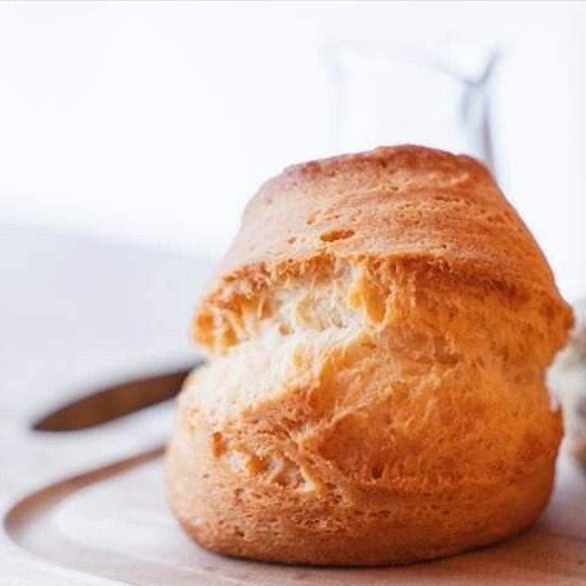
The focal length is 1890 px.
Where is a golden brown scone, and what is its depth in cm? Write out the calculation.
Pixel: (370, 367)
Edges: (280, 559), (471, 161)
Size in the image = sqrt((471 - 280)^2 + (559 - 161)^2) = 441 px
Physical size: about 7.0 cm
Depth = focal length * physical size / size in the image = 1890 * 7.0 / 441 = 30.0 cm
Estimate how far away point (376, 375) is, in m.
0.29
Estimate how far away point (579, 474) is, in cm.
36.4
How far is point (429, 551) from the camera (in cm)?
30.5
